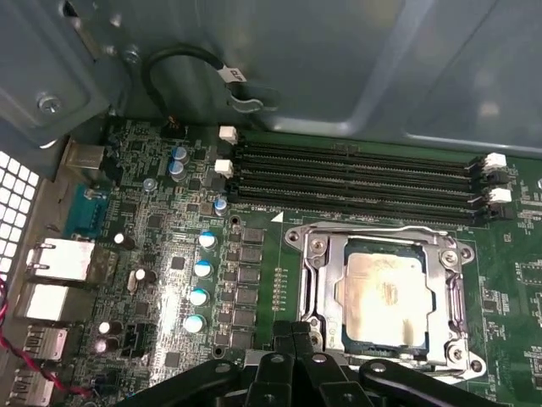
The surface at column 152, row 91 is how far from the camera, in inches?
6.4 in
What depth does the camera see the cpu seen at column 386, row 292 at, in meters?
0.165 m
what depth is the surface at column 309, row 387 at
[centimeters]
10.0 cm
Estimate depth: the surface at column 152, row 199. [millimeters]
184 mm
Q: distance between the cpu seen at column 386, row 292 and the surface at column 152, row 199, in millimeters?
132 mm
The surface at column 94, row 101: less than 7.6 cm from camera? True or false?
False
